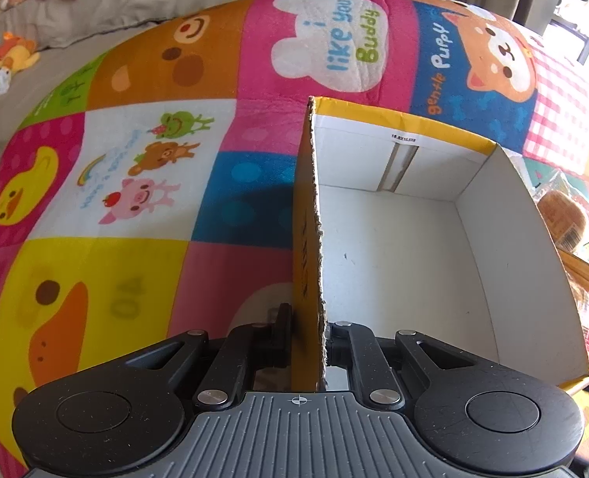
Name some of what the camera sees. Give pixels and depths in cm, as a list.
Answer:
- colourful cartoon play mat (141, 171): 23.6 cm

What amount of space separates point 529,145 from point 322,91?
315 mm

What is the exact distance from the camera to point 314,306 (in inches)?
4.15

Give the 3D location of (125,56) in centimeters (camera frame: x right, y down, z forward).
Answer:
(-20.8, -22.4, 26.3)

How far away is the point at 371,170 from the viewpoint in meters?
0.216

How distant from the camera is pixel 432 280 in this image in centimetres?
19.4

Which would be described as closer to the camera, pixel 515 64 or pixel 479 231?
pixel 479 231

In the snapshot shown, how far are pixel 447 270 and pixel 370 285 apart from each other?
0.068 m

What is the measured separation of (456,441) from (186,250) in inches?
7.17

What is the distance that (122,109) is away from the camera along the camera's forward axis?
0.901ft

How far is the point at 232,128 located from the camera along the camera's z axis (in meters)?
0.270

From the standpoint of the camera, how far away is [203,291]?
171mm

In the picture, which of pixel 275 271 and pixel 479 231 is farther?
pixel 479 231

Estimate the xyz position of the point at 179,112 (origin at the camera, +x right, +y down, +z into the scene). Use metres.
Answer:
(-0.128, -0.141, 0.286)

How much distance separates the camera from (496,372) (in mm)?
59

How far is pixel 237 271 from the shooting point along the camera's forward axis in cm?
18.2

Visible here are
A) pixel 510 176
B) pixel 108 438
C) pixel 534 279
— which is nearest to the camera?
pixel 108 438

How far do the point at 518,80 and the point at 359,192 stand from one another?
0.309 metres
